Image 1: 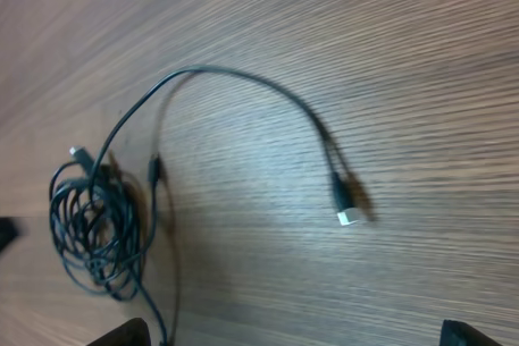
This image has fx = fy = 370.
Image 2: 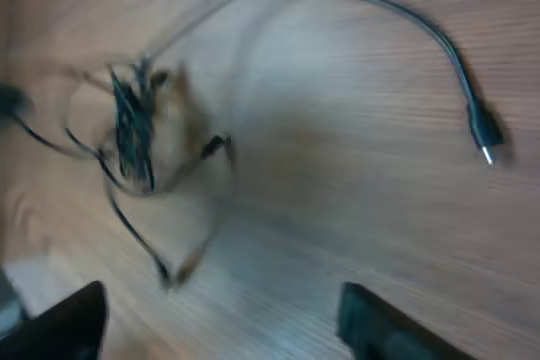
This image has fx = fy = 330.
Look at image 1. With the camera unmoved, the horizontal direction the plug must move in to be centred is left.
